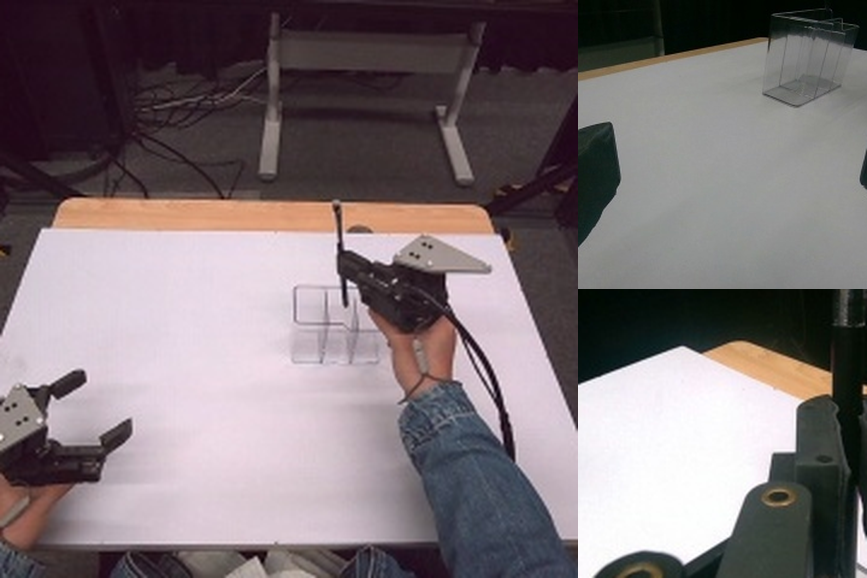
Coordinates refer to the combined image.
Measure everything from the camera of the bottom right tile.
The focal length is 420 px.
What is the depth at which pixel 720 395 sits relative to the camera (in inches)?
19.57

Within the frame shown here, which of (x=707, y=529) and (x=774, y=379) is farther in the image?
(x=774, y=379)

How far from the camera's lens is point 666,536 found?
32.9cm

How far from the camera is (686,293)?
1.01 meters

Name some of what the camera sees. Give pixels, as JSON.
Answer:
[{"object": "rod", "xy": [846, 349]}]

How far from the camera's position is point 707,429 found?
1.445ft

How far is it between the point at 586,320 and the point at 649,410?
470 mm

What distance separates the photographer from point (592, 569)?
31.7 centimetres

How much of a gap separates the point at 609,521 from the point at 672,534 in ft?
0.18

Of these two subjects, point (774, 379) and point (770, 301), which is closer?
point (774, 379)

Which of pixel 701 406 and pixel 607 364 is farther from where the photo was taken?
pixel 607 364

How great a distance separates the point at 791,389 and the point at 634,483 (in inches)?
8.79

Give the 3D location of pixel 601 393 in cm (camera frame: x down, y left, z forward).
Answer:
(-4.9, 13.9, 53.4)

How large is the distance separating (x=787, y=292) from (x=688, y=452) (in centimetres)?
104.4

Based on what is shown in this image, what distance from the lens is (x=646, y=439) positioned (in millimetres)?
440

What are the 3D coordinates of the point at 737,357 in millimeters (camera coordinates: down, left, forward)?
(-113, -24, 617)

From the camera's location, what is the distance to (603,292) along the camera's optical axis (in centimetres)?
87.4

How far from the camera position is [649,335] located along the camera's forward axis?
0.98 metres
